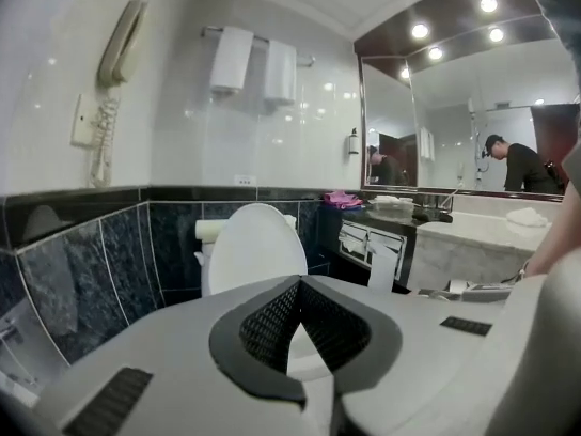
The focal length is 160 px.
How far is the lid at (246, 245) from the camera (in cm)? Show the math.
True size ≈ 29.5 cm
Endpoints: (212, 252), (296, 235)
Size in pixels = √((296 − 212)² + (252 − 235)²) = 86 px
Depth = focal length × true size ÷ size in pixels = 160 × 29.5 ÷ 86 = 54.9 cm
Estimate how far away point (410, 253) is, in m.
0.46
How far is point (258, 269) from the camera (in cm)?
52.4
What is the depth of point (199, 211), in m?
0.61
